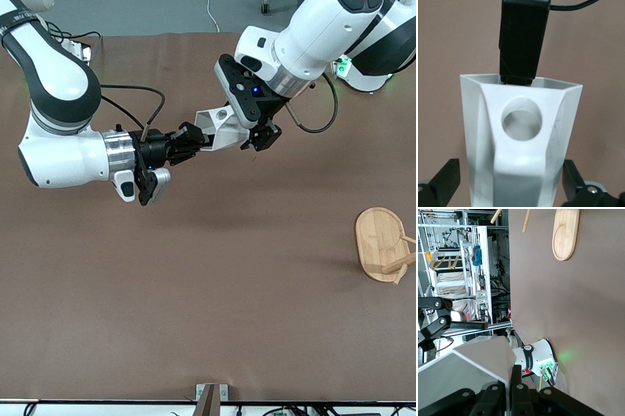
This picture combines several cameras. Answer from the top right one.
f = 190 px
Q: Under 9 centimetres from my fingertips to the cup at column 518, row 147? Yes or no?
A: Yes.
